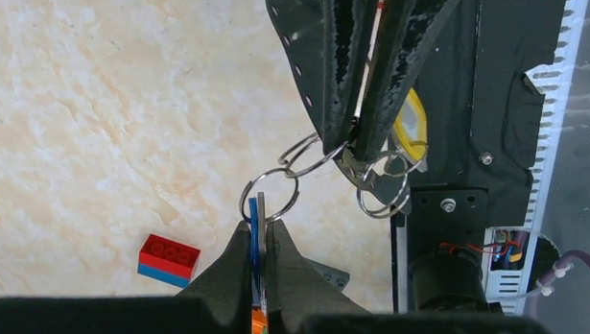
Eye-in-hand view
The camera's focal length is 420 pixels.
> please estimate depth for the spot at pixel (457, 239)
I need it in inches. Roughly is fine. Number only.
16
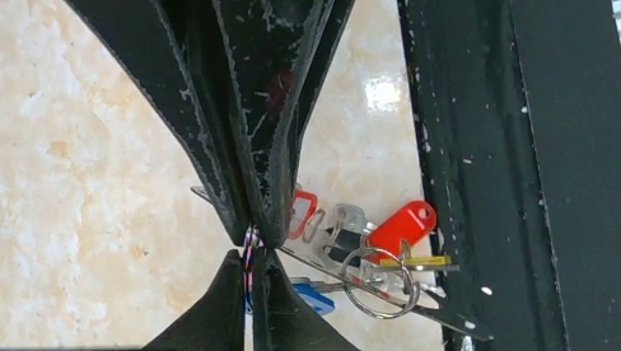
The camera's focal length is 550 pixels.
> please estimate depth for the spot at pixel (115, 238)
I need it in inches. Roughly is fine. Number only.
16
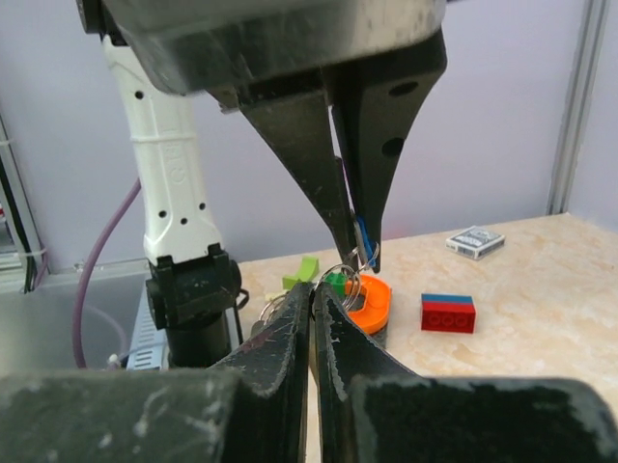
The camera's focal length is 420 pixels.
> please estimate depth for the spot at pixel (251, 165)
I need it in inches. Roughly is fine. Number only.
28
